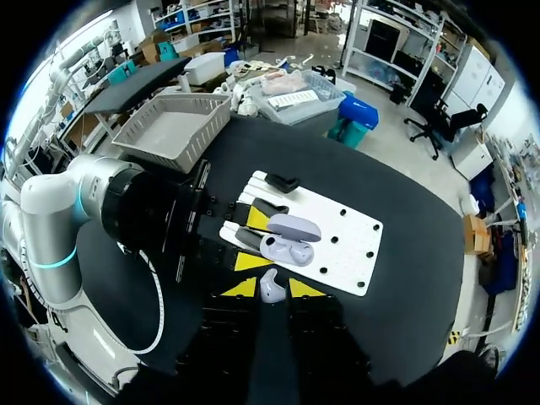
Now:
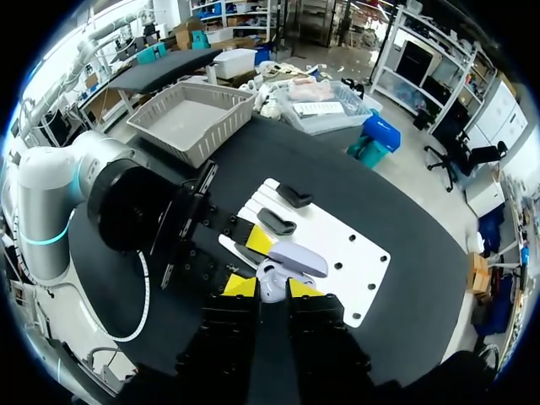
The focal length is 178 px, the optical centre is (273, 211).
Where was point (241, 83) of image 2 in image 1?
[215, 86]
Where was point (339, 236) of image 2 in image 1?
[330, 212]
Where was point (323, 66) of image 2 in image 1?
[292, 57]
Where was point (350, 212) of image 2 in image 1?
[337, 189]
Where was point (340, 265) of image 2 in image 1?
[336, 239]
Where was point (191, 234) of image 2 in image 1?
[196, 228]
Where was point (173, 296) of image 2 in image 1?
[185, 296]
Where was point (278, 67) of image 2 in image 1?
[248, 66]
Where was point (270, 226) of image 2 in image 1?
[264, 212]
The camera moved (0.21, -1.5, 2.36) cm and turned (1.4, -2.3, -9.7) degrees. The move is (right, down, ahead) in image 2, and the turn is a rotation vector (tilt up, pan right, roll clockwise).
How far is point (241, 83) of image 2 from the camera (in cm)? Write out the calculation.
Match in image 1: (215, 86)
Lens distortion: too large to triangulate
Depth by eye: about 128.4 cm
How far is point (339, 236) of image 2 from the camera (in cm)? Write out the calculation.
Match in image 1: (330, 212)
Lens distortion: small
Without the rotation = (330, 212) rotated by (-1.4, 2.3, 9.7) degrees = (337, 227)
Parallax in y = 227 - 236 = -9 px, too small to triangulate
Depth by eye: about 30.9 cm
